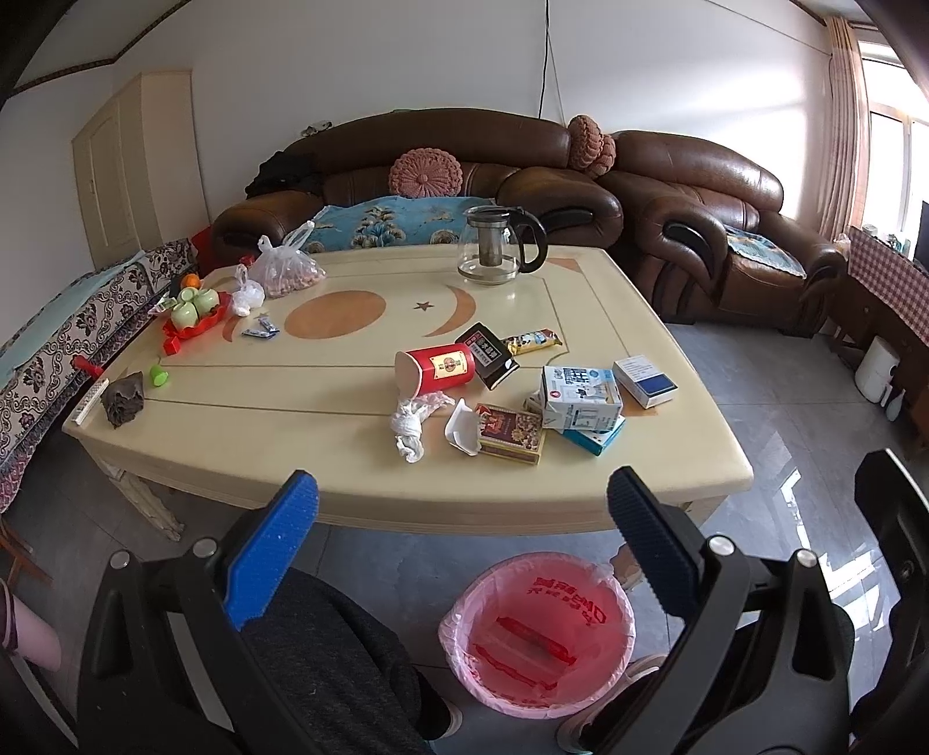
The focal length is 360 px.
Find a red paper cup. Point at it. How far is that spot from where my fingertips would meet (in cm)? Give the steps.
Where the fingertips would meet: pixel (463, 466), depth ≈ 13.1 cm
Red paper cup: pixel (436, 368), depth ≈ 42.2 cm
Ahead = object depth - fingertip depth = 42.2 - 13.1 = 29.1 cm
Right of the fingertips ≈ -3.2 cm
Down from the fingertips ≈ -4.1 cm
Distance = √(ahead² + right² + down²) = √(29.1² + (-3.2)² + (-4.1)²) = 29.6 cm
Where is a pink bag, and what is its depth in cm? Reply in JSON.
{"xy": [540, 638], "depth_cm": 56.0}
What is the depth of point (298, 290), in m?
0.774
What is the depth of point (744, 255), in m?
1.202
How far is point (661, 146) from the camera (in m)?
1.505
